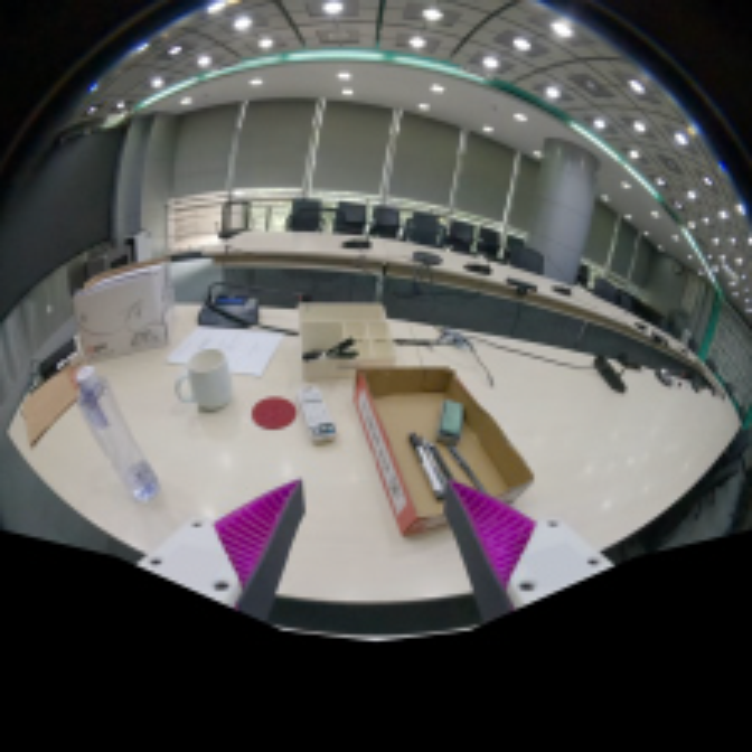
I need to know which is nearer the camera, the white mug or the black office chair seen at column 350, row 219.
The white mug, it seems.
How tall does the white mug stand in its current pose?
It's 0.100 metres tall.
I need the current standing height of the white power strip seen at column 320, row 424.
I'd say 0.029 metres.
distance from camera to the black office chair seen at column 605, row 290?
Its depth is about 2.854 metres.
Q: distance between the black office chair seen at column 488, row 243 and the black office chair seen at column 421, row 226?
Straight line: 1.571 metres.
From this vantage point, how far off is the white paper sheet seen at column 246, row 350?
Maybe 0.714 metres.
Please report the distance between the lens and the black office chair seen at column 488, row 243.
Approximately 5.179 metres.
